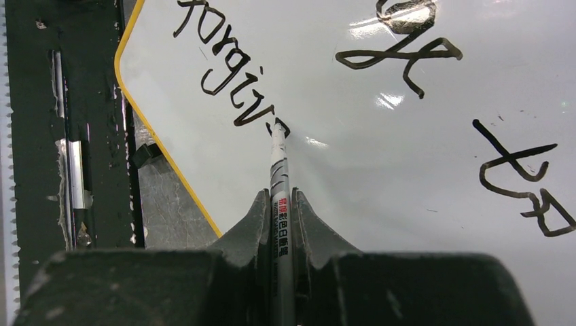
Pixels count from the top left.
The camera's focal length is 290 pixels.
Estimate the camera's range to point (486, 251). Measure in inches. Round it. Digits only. 6
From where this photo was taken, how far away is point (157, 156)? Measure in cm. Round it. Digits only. 28
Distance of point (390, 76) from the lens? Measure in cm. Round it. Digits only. 15
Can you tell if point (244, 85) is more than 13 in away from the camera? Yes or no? No
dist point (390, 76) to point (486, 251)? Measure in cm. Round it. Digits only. 10
